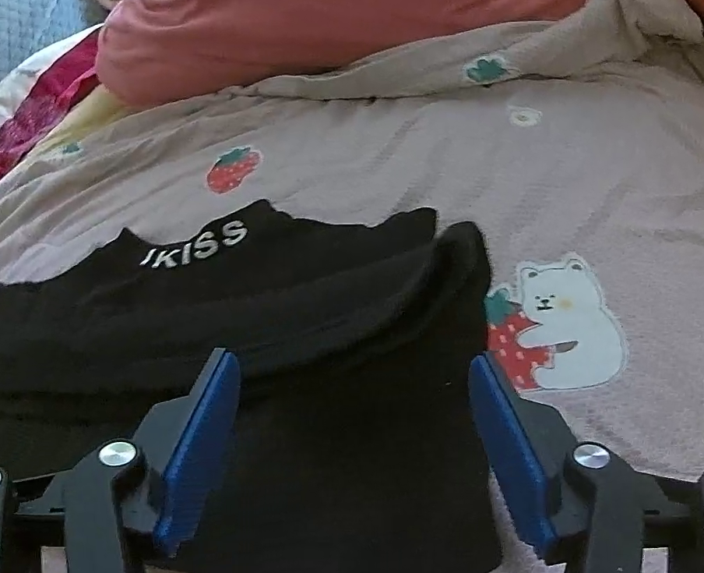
Operator: distance point 587,520 and point 618,157
Report lengths in centimetres.
Robot: About 31.8 cm.
Operator: hey which is further back, point 416,201 or point 183,349
Robot: Point 416,201, I'd say.
Operator: Compare the depth of point 199,310 and point 48,100; which is closer to the camera?
Robot: Going with point 199,310.
Operator: what is distance of point 618,157 to the camera
Report lengths in centimetres.
Robot: Roughly 30.6 cm from the viewpoint.
Operator: Q: distance between point 183,349 and point 199,310 (centimetres)?
Robot: 2.6 cm or so.
Operator: Point 48,100 and point 416,201: distance (centimetres)?
Robot: I'd say 86.4 cm.
